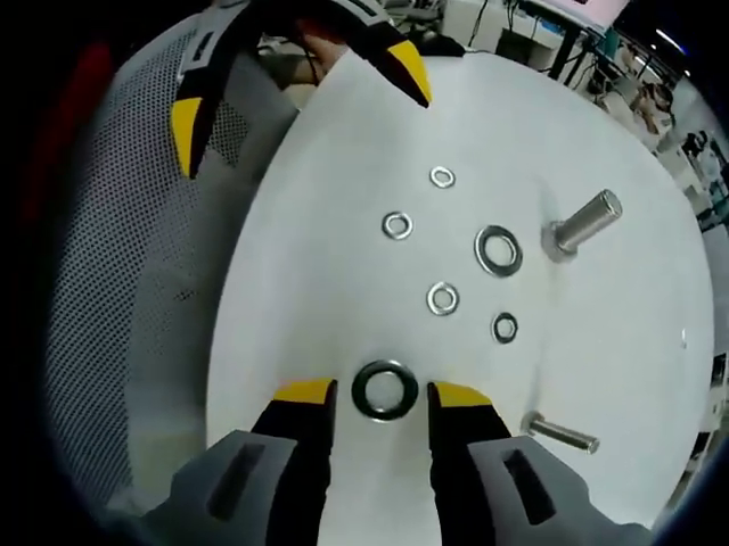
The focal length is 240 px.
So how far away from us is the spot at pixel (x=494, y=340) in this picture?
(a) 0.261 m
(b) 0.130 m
(b) 0.130 m

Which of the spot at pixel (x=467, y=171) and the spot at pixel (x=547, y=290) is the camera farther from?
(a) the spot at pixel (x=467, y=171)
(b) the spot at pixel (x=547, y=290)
(a) the spot at pixel (x=467, y=171)

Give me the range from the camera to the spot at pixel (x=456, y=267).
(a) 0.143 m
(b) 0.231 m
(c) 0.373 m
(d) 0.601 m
(a) 0.143 m

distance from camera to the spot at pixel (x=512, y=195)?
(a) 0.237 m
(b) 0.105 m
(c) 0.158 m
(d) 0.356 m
(c) 0.158 m

